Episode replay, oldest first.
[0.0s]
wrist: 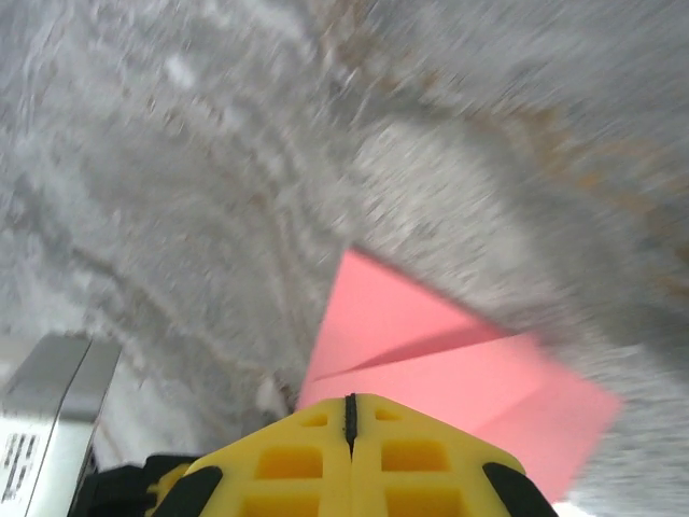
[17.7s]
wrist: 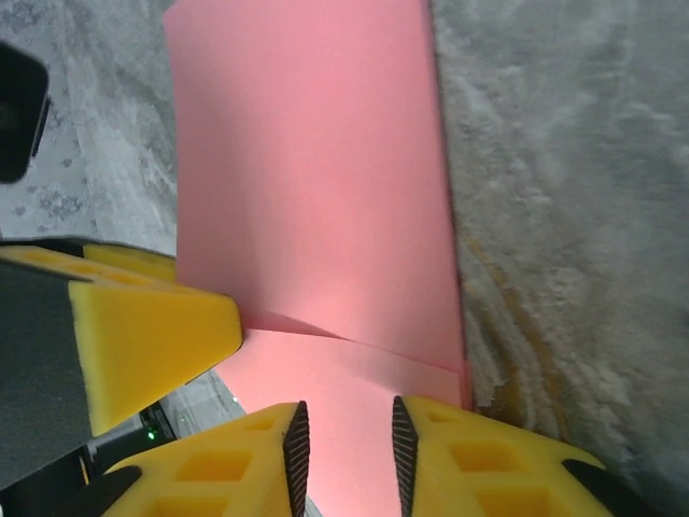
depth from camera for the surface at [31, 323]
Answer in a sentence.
The z-distance from the camera to the surface at [31, 323] is 9.4 cm.
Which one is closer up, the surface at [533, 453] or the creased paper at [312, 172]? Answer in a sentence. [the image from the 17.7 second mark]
In the comparison between the surface at [533, 453] and the creased paper at [312, 172], the closer to the camera is the surface at [533, 453].
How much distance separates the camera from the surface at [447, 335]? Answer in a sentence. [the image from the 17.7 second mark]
Seen from the camera, the surface at [447, 335] lies at a depth of 8.3 cm.
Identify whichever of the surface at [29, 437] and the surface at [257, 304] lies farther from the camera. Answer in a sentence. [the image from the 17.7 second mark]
As for the surface at [29, 437] and the surface at [257, 304], the farther away is the surface at [257, 304].
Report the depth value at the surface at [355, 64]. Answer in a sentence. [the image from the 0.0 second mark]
The distance between the lens and the surface at [355, 64] is 15.4 cm.
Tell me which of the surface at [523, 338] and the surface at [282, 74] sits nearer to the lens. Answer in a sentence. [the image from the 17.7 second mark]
Between the surface at [523, 338] and the surface at [282, 74], the one that comes first in depth is the surface at [523, 338].
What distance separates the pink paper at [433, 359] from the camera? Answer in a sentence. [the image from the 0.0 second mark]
The pink paper at [433, 359] has a depth from the camera of 14.0 cm.
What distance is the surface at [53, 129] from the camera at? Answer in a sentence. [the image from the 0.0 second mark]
The surface at [53, 129] sits 35.6 cm from the camera.
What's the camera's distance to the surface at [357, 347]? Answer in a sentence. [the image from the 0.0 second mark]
Seen from the camera, the surface at [357, 347] lies at a depth of 16.0 cm.
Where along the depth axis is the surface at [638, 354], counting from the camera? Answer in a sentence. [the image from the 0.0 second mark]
The range from the camera to the surface at [638, 354] is 10.4 cm.
